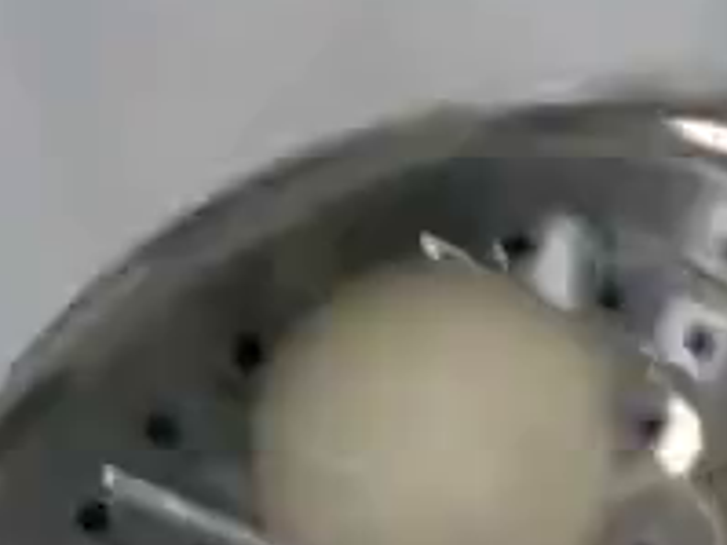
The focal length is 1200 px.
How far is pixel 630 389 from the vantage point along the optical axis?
0.274 metres

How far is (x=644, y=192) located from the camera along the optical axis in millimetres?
268

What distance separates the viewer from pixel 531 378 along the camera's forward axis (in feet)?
0.751

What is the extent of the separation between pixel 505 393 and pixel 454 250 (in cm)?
4.7

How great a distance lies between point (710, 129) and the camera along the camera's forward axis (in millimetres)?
200

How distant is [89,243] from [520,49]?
164 mm

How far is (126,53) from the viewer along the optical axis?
402 mm

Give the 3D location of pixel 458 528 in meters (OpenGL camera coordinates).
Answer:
(0.018, -0.048, -0.222)

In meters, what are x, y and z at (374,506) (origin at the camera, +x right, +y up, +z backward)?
(0.002, -0.044, -0.223)

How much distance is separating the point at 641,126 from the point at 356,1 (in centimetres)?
23.1

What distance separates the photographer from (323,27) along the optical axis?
1.361 ft

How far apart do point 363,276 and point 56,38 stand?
190 millimetres

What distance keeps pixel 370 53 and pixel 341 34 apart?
12mm

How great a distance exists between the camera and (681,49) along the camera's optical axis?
17.16 inches

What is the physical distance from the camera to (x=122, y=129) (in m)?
0.402

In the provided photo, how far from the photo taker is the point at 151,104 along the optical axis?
40.4 centimetres

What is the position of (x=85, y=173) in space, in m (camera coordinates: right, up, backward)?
(-0.090, 0.032, -0.400)

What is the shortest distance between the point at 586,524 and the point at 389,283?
0.207 ft
